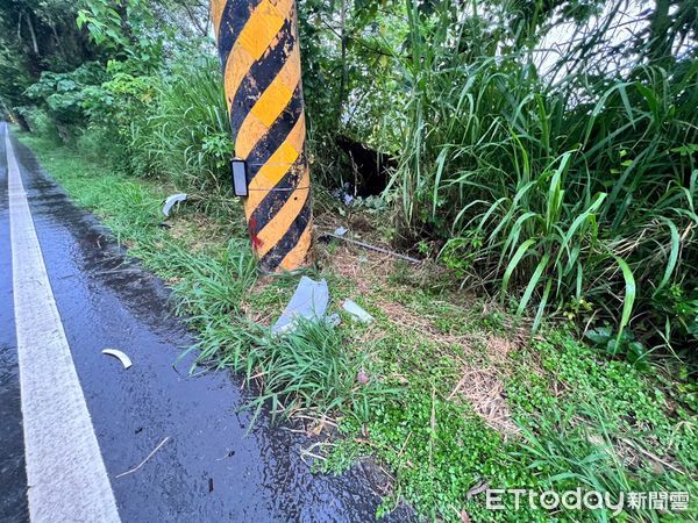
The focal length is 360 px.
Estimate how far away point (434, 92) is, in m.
1.890
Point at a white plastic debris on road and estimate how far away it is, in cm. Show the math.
Location: (304, 305)
Opposite edges: (272, 332), (326, 283)
Span in the image = sqrt((326 - 272)^2 + (332 - 283)^2) = 73 px
Real span ≈ 35.4 cm
Distance from the camera = focal length * real span / span in the image = 360 * 35.4 / 73 = 174.6 cm
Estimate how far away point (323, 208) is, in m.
2.833
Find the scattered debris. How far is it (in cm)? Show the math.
Location: (372, 248)
Opposite edges: (321, 233), (421, 262)
Span in the image = sqrt((421 - 321)^2 + (262 - 233)^2) = 104 px
Real span ≈ 64.3 cm
Distance from the camera = focal length * real span / span in the image = 360 * 64.3 / 104 = 222.6 cm
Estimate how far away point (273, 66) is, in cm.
170.3
